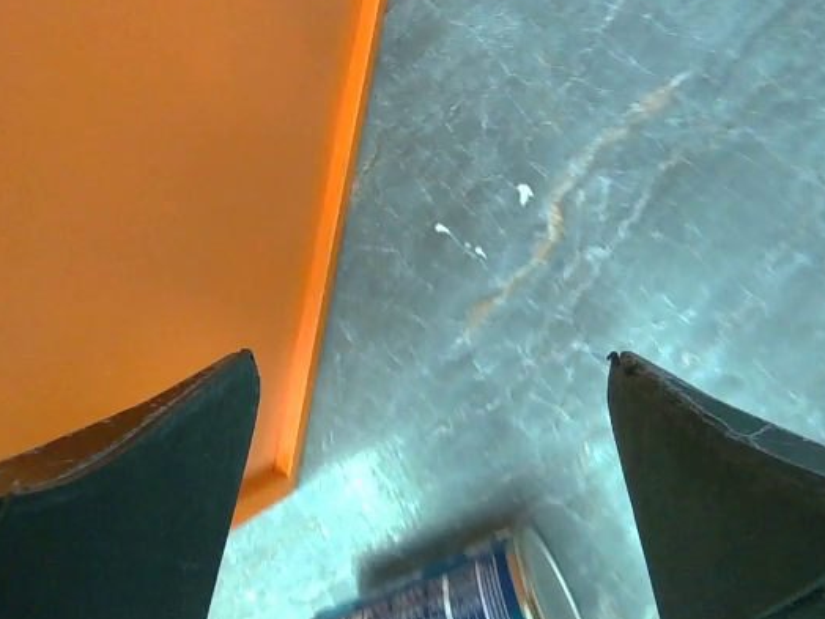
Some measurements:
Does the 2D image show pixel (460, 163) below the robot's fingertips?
no
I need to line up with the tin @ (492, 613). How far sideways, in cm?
right: 2
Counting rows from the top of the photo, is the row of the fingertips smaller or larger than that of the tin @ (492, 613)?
smaller
